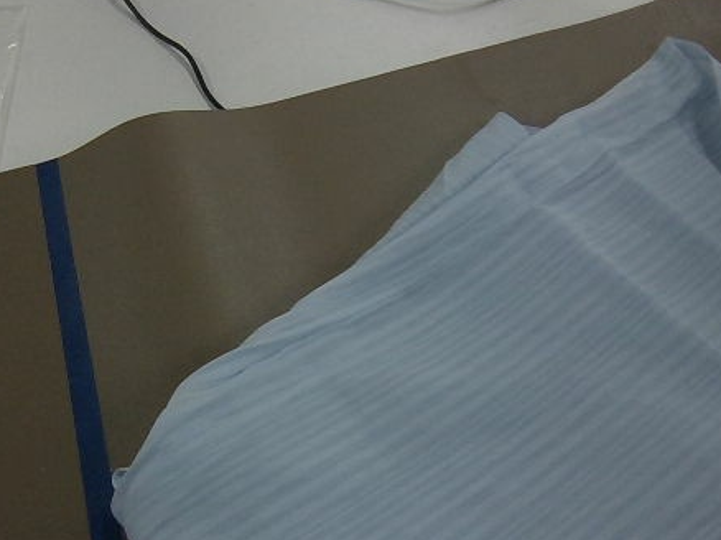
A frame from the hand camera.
<question>Range to the surface at x=122, y=460? Tell me briefly.</question>
<answer>26.5 centimetres or so.</answer>
<question>Would you say the surface at x=119, y=153 sits under 51 centimetres away from the camera? Reply YES or NO.</question>
<answer>YES</answer>
<question>Depth order question: does the surface at x=203, y=499 come after the surface at x=97, y=2 going away from the camera? Reply YES or NO.</question>
<answer>NO</answer>
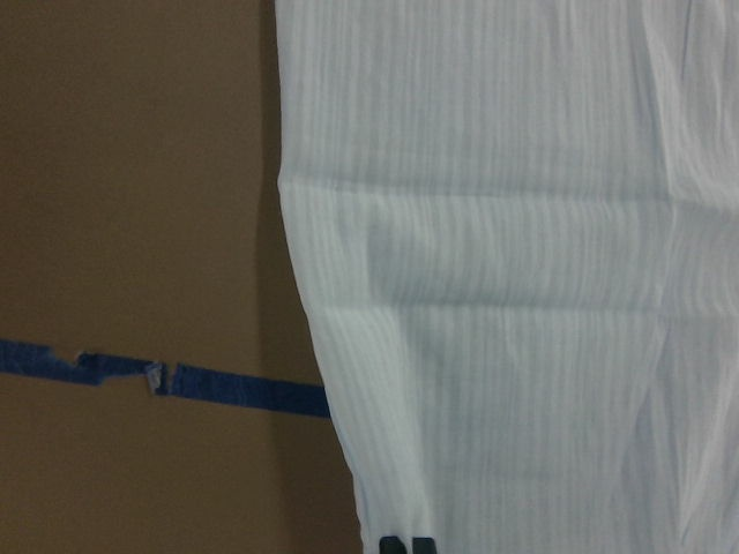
<question>Range to the surface at x=97, y=440? Tell me briefly.</question>
<answer>17.0 centimetres or so.</answer>
<question>Would you say the surface at x=583, y=285 sits under 9.2 centimetres away from the camera? Reply YES or NO.</question>
<answer>NO</answer>
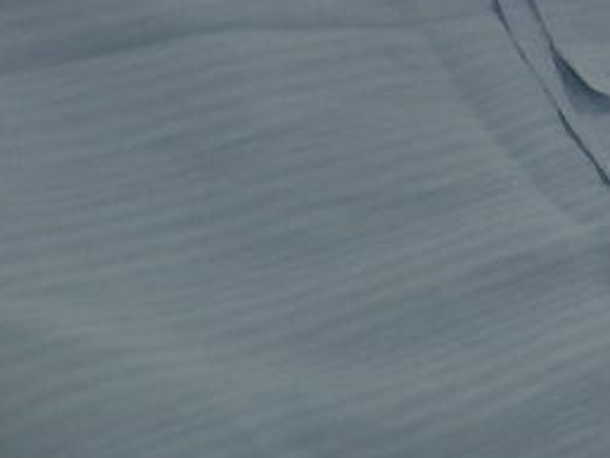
<question>Range to the surface at x=511, y=155? Tell me briefly.</question>
<answer>31.1 centimetres or so.</answer>
<question>Would you say the surface at x=532, y=186 sits under 50 centimetres away from the camera? Reply YES or NO.</question>
<answer>YES</answer>
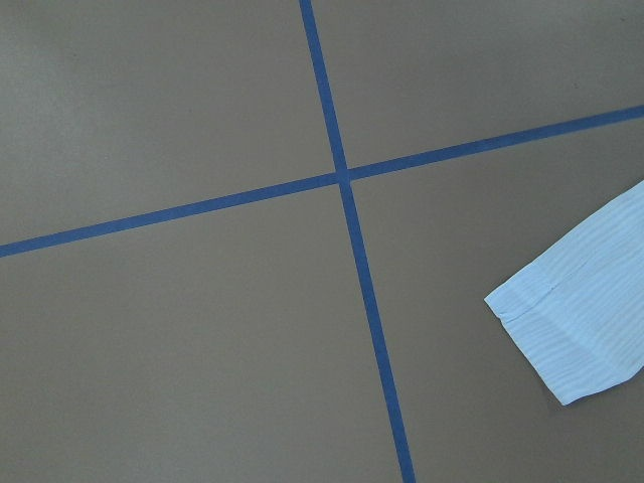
<question>Range to the surface at x=370, y=299? Tell me briefly.</question>
<answer>38.4 centimetres or so.</answer>
<question>Would you say the surface at x=341, y=197 sits under 19 centimetres away from the camera? Reply YES or NO.</question>
<answer>NO</answer>
